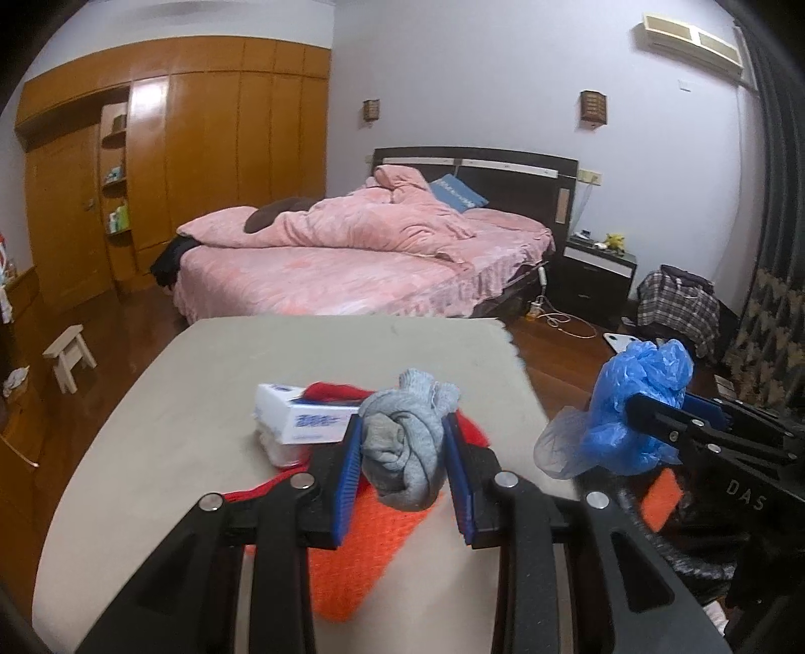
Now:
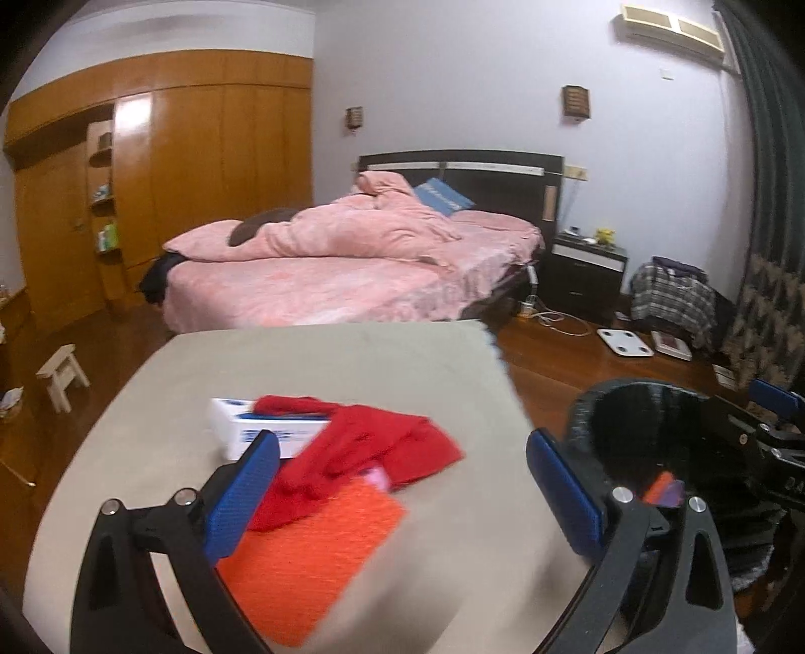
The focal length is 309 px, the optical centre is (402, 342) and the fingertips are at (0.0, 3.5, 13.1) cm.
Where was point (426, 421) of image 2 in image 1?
[458, 412]
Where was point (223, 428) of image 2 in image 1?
[273, 413]
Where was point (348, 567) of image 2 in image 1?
[392, 544]
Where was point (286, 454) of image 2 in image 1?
[336, 438]
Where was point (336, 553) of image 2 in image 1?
[382, 531]
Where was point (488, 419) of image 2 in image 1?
[511, 412]
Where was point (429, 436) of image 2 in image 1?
[462, 425]
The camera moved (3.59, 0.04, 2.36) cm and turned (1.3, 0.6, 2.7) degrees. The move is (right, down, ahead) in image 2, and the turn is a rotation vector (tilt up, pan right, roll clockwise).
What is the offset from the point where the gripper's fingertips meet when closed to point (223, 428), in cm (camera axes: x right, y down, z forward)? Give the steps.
Match in image 1: (273, 413)
Lens distortion: too large to triangulate
Depth ≈ 19.0 cm
Right of the camera ≈ -13.0 cm
Down from the camera ≈ 6.2 cm
Offset = (right, down, depth) − fingertips = (-13.0, 6.2, 19.0) − (0.0, 3.5, 13.1) = (-13.0, 2.7, 5.9) cm
Between the fingers? no
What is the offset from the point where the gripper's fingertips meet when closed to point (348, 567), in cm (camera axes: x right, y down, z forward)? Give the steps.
Match in image 1: (392, 544)
Lens distortion: too large to triangulate
Depth ≈ 16.9 cm
Right of the camera ≈ -3.7 cm
Down from the camera ≈ 15.4 cm
Offset = (right, down, depth) − fingertips = (-3.7, 15.4, 16.9) − (0.0, 3.5, 13.1) = (-3.7, 11.9, 3.8) cm
Between the fingers? no
